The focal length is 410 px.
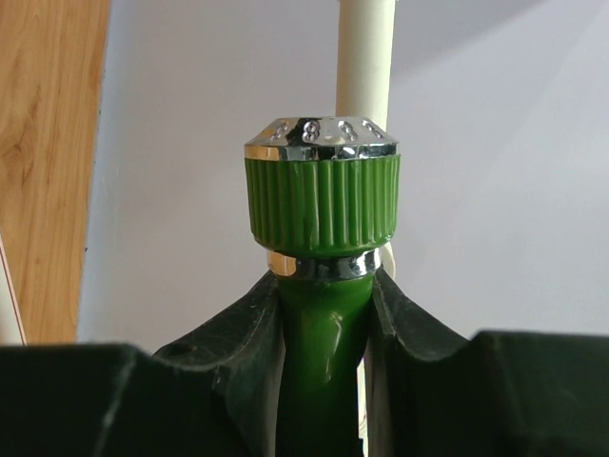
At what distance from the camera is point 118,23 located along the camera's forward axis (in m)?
0.698

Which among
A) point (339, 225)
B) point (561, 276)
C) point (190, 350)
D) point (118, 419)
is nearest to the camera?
point (118, 419)

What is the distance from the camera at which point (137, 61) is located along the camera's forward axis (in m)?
0.695

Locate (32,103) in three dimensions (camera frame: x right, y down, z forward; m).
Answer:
(-0.333, -0.154, 0.513)

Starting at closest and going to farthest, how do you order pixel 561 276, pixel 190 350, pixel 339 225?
pixel 190 350 → pixel 339 225 → pixel 561 276

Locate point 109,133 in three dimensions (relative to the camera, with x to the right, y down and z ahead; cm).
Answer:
(-31.7, -15.5, 68.0)

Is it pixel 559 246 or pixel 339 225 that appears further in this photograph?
pixel 559 246

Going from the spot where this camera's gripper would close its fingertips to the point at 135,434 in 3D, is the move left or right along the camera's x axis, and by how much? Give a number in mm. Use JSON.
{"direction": "left", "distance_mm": 18}

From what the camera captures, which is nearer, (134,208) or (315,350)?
(315,350)

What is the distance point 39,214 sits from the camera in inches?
21.02

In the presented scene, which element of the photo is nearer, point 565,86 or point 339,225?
point 339,225

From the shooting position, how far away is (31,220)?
521 mm

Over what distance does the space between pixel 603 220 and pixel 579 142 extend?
0.136m

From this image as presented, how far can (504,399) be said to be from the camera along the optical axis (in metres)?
0.037

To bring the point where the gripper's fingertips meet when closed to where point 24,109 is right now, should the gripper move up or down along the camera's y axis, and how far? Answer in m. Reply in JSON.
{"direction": "up", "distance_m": 0.160}

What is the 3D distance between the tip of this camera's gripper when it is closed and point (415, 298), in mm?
534

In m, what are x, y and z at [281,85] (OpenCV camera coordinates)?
(-0.038, -0.240, 0.684)

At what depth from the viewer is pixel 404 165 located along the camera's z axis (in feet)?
2.184

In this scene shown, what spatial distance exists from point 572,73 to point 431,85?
0.811 ft

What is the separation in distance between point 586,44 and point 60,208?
34.80 inches

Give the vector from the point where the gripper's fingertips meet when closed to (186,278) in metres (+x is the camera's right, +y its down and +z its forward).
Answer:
(-0.188, 0.062, 0.505)

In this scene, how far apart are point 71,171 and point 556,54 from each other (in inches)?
31.59

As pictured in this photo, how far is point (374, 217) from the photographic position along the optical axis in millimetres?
100

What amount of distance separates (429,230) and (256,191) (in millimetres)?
592

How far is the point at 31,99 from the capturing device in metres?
0.511

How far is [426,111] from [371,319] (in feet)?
2.072

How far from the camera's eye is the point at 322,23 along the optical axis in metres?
0.694
